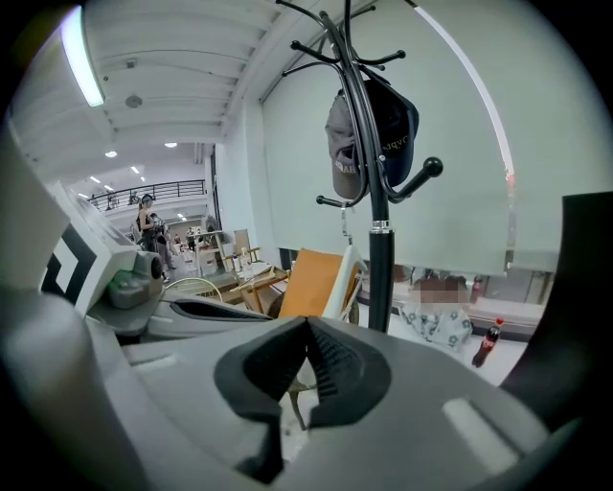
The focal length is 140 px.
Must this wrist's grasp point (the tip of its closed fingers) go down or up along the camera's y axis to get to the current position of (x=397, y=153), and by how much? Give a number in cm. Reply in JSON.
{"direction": "up", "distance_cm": 24.3}

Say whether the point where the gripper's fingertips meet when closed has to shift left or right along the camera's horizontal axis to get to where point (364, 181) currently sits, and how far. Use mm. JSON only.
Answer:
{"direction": "right", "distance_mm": 117}

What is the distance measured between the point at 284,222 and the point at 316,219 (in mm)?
437

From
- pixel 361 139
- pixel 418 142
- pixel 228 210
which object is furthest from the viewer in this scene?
pixel 228 210

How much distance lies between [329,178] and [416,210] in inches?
22.03

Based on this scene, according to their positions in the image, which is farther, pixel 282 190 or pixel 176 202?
pixel 176 202

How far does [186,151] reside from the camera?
4793 millimetres

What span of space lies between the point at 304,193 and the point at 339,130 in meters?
0.82

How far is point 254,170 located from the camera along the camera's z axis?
1392 mm

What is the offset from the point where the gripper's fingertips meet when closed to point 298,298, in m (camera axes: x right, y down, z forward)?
(-0.042, 0.224, 0.612)

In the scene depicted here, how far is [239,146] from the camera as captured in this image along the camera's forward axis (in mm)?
1463

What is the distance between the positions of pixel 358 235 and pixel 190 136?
296.8 centimetres

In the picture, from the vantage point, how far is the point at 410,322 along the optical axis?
0.61m

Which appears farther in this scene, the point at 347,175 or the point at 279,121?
the point at 279,121

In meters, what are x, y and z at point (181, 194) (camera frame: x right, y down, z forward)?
(-6.057, -2.439, 5.420)

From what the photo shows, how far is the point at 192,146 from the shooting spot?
4.78 m

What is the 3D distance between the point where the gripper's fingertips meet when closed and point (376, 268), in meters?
0.21

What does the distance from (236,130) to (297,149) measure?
1247 mm

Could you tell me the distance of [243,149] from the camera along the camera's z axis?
1.38 meters

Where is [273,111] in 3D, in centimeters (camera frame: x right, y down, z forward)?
(-37.2, -144.0, 121.4)

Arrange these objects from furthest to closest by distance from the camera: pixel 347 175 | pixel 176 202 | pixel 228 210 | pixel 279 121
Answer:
pixel 176 202, pixel 228 210, pixel 279 121, pixel 347 175

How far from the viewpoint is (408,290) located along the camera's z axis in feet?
2.85

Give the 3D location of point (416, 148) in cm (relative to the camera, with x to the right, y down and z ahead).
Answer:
(47.2, -42.3, 47.3)

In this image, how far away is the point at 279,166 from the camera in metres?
1.28

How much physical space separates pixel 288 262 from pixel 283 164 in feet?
3.50

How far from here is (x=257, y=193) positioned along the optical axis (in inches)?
56.51

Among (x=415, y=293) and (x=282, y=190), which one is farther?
(x=282, y=190)
